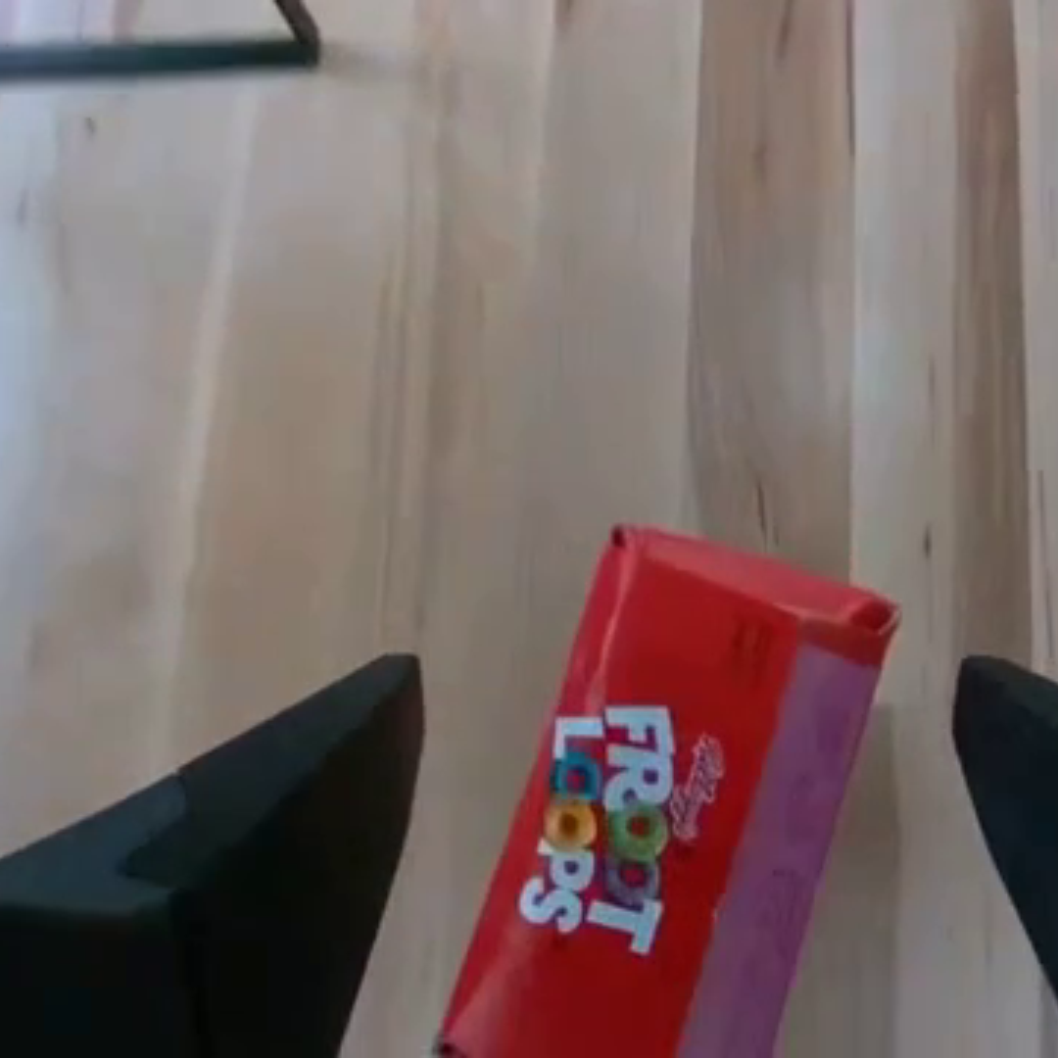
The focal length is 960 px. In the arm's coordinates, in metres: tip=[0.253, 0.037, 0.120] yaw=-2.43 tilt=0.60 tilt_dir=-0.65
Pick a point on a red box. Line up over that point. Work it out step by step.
Red box: pixel (630, 956)
Where the gripper would land: (705, 706)
Gap right in the picture ≈ -0.009 m
Gap up in the picture ≈ -0.029 m
Picture right, in the arm's axes = (cos(yaw), sin(yaw)) = (cos(-2.43), sin(-2.43)) = (-0.757, -0.653)
Picture up, in the arm's axes = (-sin(yaw), cos(yaw)) = (0.653, -0.757)
Move = gap right × picture right + gap up × picture up = -0.009 × (-0.757, -0.653) + (-0.029) × (0.653, -0.757) = (-0.012, 0.028) m
Goal = tip + move = (0.253, 0.037) + (-0.012, 0.028) = (0.241, 0.065) m
Distance to move = √((-0.012)² + 0.028²) = 0.030 m
Lined up to begin with (within 0.02 m)? 0.030 ≥ 0.02, so no
